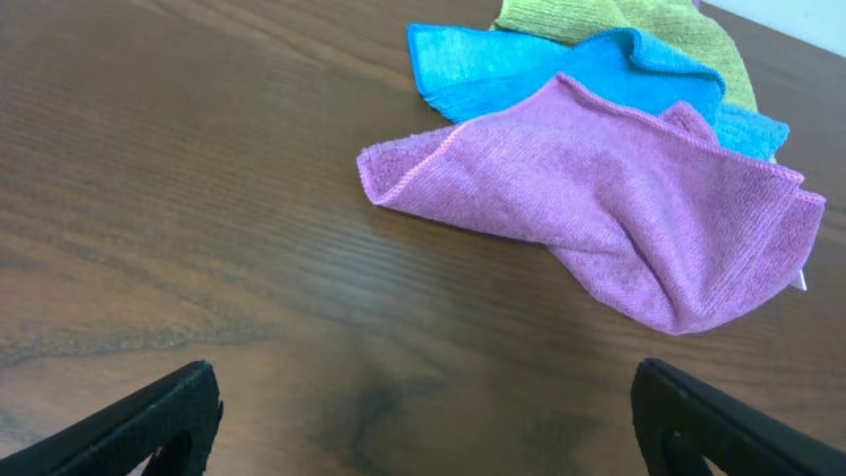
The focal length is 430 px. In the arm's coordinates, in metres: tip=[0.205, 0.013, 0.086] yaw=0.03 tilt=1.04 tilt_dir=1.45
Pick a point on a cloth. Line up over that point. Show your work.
Cloth: pixel (677, 222)
Where the gripper would land: (360, 451)
Gap right in the image ≈ 0.161 m
Gap up in the image ≈ 0.113 m
Image right, in the arm's axes = (cos(yaw), sin(yaw)) = (cos(0.03), sin(0.03)) = (1.000, 0.030)
Image up, in the arm's axes = (-sin(yaw), cos(yaw)) = (-0.030, 1.000)
Move = gap right × image right + gap up × image up = 0.161 × (1.000, 0.030) + 0.113 × (-0.030, 1.000) = (0.158, 0.118) m
Goal = tip + move = (0.205, 0.013) + (0.158, 0.118) = (0.363, 0.131) m
Distance to move = √(0.158² + 0.118²) = 0.197 m
Lined up before moving (within 0.02 m)? 0.197 ≥ 0.02, so no
